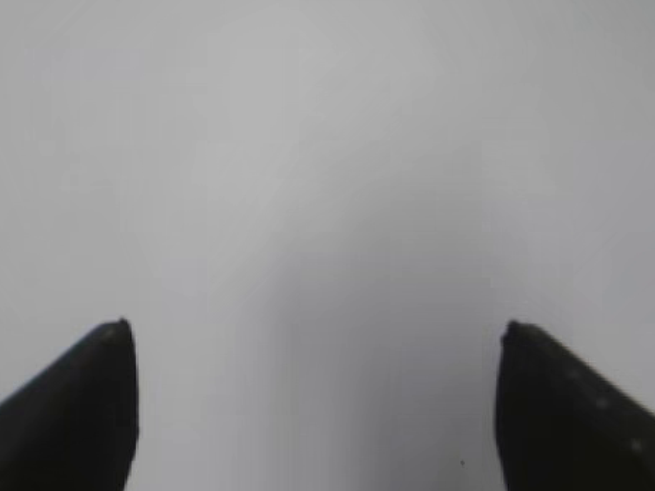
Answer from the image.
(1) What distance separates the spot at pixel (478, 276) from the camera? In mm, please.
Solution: 326mm
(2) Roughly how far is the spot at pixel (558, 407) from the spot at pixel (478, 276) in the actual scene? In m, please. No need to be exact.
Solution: 0.23m
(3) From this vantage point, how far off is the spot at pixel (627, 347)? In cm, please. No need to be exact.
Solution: 32cm
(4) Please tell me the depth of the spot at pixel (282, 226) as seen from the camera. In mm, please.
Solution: 328mm
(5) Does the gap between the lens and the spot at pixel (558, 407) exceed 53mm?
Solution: yep
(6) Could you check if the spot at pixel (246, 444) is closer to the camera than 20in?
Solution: yep
